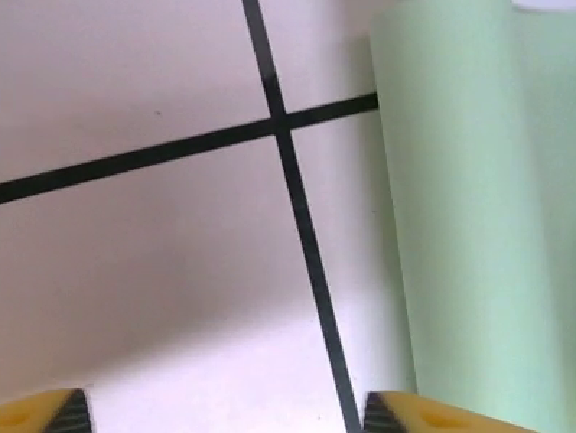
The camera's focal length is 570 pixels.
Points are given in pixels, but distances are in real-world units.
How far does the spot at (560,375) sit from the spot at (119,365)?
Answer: 11.3 centimetres
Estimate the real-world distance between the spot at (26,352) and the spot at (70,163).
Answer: 3.9 centimetres
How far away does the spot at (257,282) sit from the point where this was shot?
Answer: 12.7 centimetres
